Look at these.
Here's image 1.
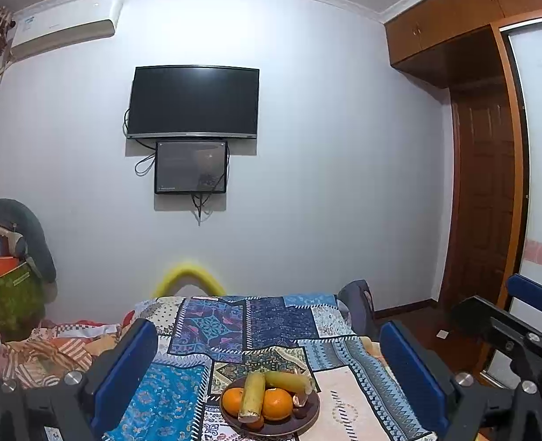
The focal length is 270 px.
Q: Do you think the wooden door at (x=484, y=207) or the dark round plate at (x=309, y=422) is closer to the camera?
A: dark round plate
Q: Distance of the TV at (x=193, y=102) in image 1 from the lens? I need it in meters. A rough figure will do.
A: 1.3
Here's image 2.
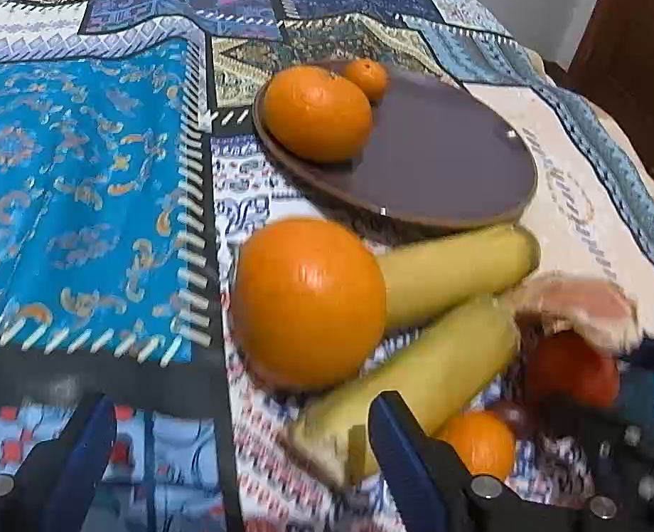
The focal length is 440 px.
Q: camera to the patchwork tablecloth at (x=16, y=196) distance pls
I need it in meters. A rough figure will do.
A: 0.2
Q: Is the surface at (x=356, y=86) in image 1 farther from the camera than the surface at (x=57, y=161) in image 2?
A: yes
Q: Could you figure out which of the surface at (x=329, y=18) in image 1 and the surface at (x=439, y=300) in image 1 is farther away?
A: surface at (x=439, y=300) in image 1
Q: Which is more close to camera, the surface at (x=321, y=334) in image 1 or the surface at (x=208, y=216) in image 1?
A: surface at (x=321, y=334) in image 1
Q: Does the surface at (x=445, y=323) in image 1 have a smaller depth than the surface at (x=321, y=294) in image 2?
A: no
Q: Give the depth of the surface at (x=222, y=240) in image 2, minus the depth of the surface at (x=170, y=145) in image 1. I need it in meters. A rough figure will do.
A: -1.1
